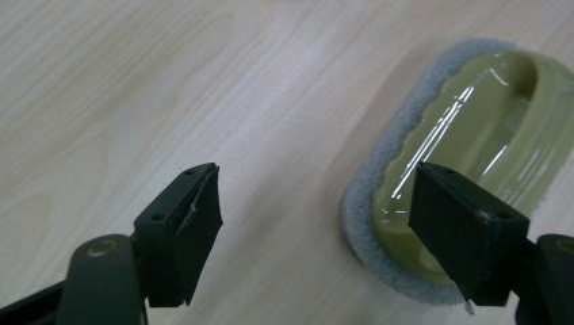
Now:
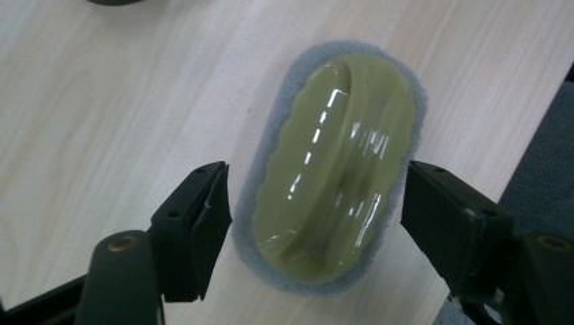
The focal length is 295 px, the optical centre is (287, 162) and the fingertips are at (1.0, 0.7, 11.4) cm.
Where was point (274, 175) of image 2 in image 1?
[414, 150]
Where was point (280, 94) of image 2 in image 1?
[429, 76]
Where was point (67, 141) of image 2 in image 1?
[190, 74]
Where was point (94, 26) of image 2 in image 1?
out of view
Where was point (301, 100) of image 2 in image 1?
[452, 85]
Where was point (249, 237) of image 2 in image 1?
[366, 213]
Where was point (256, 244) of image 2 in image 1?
[374, 220]
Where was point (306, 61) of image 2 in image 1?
[461, 51]
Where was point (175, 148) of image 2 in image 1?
[294, 110]
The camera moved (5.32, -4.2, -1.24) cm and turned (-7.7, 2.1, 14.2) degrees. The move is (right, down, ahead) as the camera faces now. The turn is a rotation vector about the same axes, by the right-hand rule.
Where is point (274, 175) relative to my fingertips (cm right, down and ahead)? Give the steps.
Match in image 1: (414, 150)
Lens distortion: small
With the camera's turn undone = (414, 150) rotated by (7.7, -2.1, -14.2) degrees = (392, 81)
Disparity in x = 392 - 274 = 118 px
Pixels from centre = 392 - 287 = 105 px
Depth = (focal length * move right - pixels from centre * move ahead) / disparity = (295 * 5.32 - 105 * (-1.24)) / 118 = (1569.4 - (-130.2)) / 118 = 1699.6 / 118 = 14.4 cm
Right of the camera = (x - centre x) * depth / focal length = (274 - 287) * 14.4 / 295 = -0.6 cm
Down from the camera = (y - centre y) * depth / focal length = (175 - 162) * 14.4 / 295 = 0.6 cm
Offset = (right, down, depth) - fingertips = (-0.6, 0.6, 14.4) - (1.0, 0.7, 11.4) = (-1.6, -0.1, 3.0) cm
Between the fingers? no
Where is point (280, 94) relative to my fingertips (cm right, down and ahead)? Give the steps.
Match in image 1: (429, 76)
Lens distortion: small
With the camera's turn undone = (429, 76) rotated by (7.7, -2.1, -14.2) degrees = (392, 0)
Disparity in x = 392 - 280 = 112 px
Pixels from centre = 392 - 287 = 105 px
Depth = (focal length * move right - pixels from centre * move ahead) / disparity = (295 * 5.32 - 105 * (-1.24)) / 112 = (1569.4 - (-130.2)) / 112 = 1699.6 / 112 = 15.2 cm
Right of the camera = (x - centre x) * depth / focal length = (280 - 287) * 15.2 / 295 = -0.4 cm
Down from the camera = (y - centre y) * depth / focal length = (94 - 162) * 15.2 / 295 = -3.5 cm
Offset = (right, down, depth) - fingertips = (-0.4, -3.5, 15.2) - (1.0, 0.7, 11.4) = (-1.4, -4.2, 3.8) cm
Between the fingers? no
